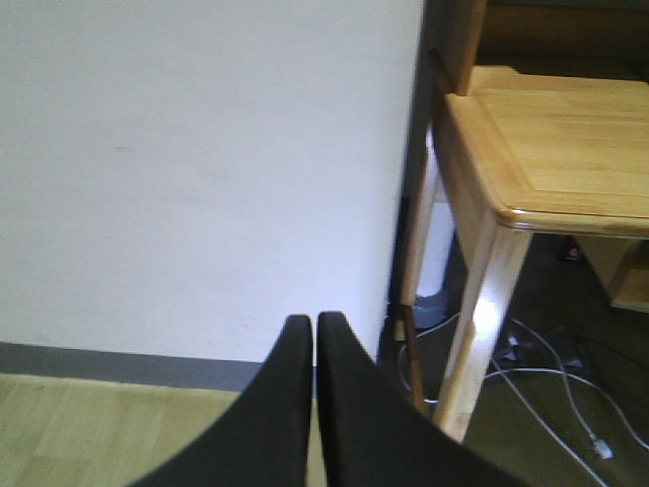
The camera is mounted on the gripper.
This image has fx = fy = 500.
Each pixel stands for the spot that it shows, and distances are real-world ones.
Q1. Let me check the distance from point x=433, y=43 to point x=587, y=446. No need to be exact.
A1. About 935 mm

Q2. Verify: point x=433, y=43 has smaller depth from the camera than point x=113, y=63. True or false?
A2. False

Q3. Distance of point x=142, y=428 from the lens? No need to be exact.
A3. About 1115 mm

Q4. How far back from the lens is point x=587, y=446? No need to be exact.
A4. About 1121 mm

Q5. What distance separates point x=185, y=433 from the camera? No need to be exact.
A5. About 1110 mm

